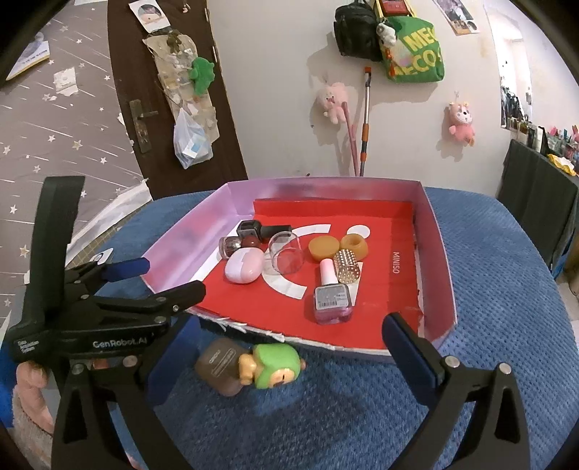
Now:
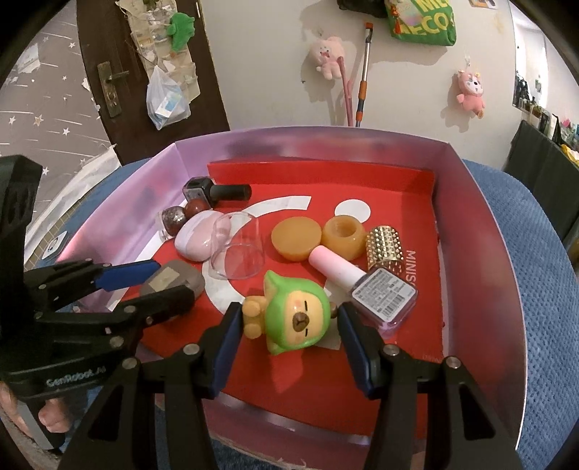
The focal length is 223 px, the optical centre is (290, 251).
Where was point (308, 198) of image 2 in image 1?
[329, 225]
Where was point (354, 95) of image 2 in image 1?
[358, 138]
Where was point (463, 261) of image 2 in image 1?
[428, 252]
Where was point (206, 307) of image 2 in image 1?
[267, 291]
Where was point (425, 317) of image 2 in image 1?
[407, 288]
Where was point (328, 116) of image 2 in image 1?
[335, 158]
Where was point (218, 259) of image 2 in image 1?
[273, 262]
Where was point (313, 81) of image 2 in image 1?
[320, 125]
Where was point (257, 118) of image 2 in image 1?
[271, 161]
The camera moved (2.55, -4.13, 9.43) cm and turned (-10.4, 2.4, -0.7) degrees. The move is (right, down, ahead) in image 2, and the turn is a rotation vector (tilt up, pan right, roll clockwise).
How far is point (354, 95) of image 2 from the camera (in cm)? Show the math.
Same point in image 1: (358, 138)
Lens distortion: too large to triangulate
Depth by eye ≈ 90.6 cm
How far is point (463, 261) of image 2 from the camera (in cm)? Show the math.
Same point in image 1: (428, 252)
Lens distortion: too large to triangulate
Depth by eye ≈ 11.2 cm
